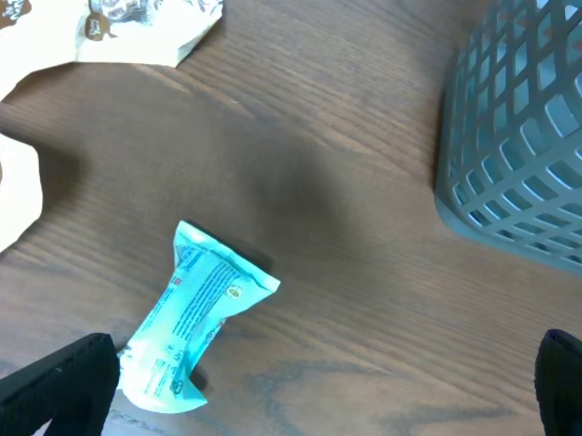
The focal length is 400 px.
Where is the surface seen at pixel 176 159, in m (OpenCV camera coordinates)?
(-0.095, -0.049, 0.330)

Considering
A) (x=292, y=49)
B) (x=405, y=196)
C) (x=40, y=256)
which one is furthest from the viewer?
(x=292, y=49)

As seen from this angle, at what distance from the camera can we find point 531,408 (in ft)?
1.042

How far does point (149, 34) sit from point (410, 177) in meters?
0.270

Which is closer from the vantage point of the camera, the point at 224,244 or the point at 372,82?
the point at 224,244

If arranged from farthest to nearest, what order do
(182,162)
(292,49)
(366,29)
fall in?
(366,29)
(292,49)
(182,162)

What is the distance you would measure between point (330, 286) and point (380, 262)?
0.167ft

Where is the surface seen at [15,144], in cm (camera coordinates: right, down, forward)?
(-17.1, -4.5, 24.7)

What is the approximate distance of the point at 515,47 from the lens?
0.895ft

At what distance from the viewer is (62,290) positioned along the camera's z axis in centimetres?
27.6

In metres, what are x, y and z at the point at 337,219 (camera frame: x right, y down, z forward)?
(0.041, 0.002, 0.342)

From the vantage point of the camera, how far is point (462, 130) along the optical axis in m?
0.334

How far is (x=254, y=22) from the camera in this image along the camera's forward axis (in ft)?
1.328

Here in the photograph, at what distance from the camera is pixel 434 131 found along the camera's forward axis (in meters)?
0.405

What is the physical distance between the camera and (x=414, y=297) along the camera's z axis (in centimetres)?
33.1

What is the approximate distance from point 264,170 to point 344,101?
11.8cm

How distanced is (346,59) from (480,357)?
0.316 meters

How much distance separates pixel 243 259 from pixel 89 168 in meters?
0.143

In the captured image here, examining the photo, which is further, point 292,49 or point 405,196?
point 292,49

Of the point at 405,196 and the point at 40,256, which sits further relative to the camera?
the point at 405,196

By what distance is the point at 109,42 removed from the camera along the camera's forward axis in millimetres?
345

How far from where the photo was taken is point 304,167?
35.4 cm

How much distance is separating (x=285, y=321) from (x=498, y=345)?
0.620 ft
